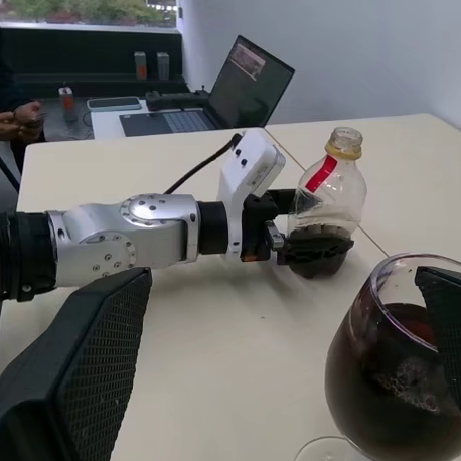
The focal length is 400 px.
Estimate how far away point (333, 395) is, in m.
0.193
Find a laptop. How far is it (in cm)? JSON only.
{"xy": [252, 83], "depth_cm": 92.3}
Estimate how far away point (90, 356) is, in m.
0.066
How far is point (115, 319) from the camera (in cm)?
7.8
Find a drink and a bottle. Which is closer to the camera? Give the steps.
Drink: pixel (391, 402), depth ~ 16.2 cm
Bottle: pixel (332, 188), depth ~ 35.4 cm
Depths: 16.2 < 35.4
Closer to the camera: drink
